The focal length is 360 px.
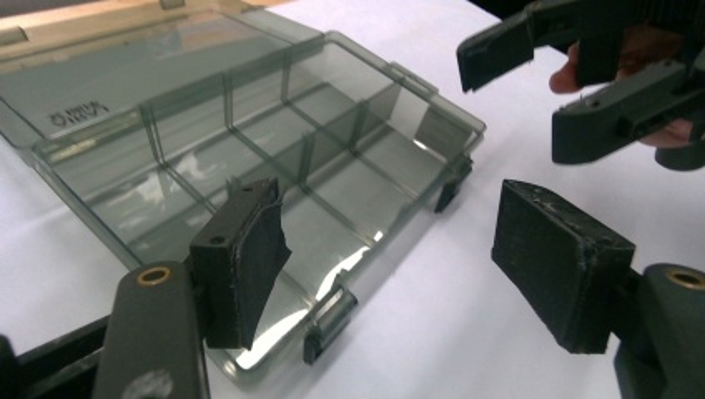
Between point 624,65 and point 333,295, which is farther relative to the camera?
point 624,65

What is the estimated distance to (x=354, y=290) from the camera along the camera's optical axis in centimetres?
18.3

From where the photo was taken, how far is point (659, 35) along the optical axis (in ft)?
0.574

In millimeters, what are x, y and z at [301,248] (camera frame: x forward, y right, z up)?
(190, -27, -26)

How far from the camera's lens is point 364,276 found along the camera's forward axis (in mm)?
189

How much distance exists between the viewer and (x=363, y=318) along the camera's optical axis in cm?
17.6

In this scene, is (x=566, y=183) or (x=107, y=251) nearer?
(x=107, y=251)

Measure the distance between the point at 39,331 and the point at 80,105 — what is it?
140 millimetres

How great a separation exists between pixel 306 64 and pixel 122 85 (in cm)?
12.3

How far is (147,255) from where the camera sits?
0.555ft

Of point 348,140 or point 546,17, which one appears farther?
point 348,140

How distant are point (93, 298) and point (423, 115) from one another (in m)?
0.212

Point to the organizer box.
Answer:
[250, 167]

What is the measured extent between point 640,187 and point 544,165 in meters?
0.088

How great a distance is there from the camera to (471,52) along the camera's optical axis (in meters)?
0.170

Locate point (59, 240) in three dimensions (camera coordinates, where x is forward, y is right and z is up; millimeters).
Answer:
(165, -135, -19)

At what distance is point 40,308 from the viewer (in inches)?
5.80

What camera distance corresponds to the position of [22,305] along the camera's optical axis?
0.147m
